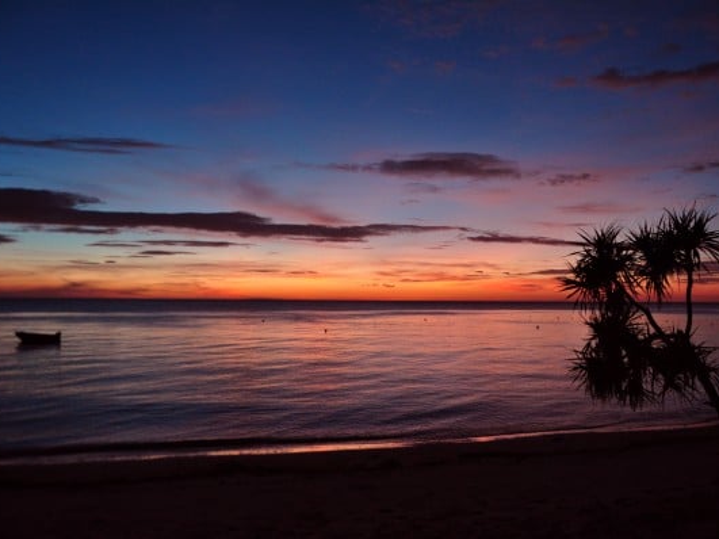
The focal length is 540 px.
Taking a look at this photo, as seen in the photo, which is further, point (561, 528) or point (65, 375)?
point (65, 375)

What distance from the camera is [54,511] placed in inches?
431

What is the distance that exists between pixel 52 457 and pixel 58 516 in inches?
283

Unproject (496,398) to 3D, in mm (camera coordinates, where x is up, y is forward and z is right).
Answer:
(-6484, 27351, 6830)

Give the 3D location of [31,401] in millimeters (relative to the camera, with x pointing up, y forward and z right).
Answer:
(-6387, 25682, -15821)

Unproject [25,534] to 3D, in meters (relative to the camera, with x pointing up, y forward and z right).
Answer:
(-4.83, 9.70, -6.10)

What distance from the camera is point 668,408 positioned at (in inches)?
977

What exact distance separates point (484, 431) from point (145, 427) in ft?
42.6

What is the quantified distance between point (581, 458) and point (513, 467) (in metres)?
2.37

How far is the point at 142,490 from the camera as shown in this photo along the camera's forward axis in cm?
1232

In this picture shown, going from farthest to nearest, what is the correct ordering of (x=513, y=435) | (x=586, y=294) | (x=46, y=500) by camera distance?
(x=513, y=435) > (x=46, y=500) > (x=586, y=294)

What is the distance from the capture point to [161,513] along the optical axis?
10.8m

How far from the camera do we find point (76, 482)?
13.1m

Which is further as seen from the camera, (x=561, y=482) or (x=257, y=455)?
(x=257, y=455)

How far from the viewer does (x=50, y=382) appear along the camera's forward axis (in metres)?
31.2

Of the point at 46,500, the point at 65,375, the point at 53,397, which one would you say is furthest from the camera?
the point at 65,375

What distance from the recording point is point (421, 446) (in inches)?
677

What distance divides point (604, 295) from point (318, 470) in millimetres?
8791

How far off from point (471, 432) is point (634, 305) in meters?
12.6

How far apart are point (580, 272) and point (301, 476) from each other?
8551 mm

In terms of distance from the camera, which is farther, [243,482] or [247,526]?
[243,482]

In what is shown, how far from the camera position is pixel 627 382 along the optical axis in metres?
9.32

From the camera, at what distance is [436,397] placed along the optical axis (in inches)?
1086
